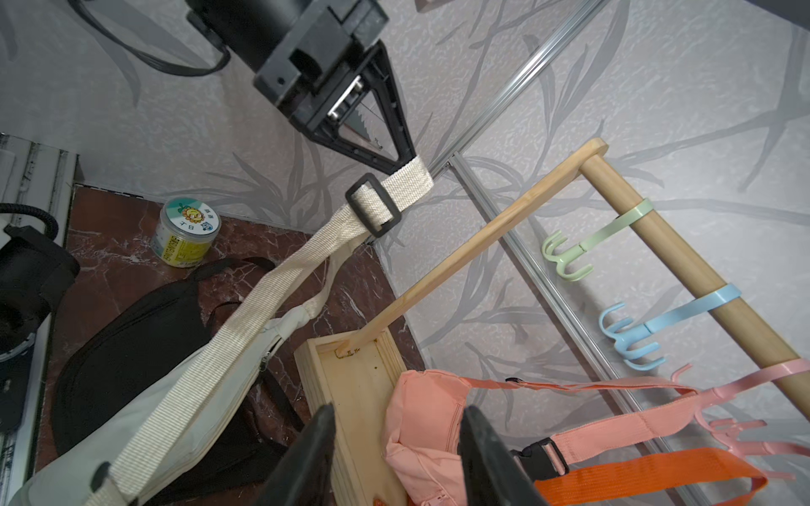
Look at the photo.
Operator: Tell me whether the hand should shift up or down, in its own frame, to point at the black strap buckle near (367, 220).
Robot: up
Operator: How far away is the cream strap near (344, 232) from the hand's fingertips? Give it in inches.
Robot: approximately 4.9 in
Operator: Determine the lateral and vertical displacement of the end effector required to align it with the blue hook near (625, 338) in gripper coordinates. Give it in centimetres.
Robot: right 27.6 cm / down 14.9 cm
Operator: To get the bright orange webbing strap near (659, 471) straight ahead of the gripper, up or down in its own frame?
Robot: down
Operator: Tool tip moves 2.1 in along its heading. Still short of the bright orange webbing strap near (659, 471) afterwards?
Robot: yes
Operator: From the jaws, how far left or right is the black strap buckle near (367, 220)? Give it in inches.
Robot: left 0.8 in
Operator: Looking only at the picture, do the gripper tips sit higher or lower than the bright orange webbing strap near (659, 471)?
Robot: higher
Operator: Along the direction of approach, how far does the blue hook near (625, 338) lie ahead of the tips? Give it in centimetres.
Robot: approximately 20.4 cm
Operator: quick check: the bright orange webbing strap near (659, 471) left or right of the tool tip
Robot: right
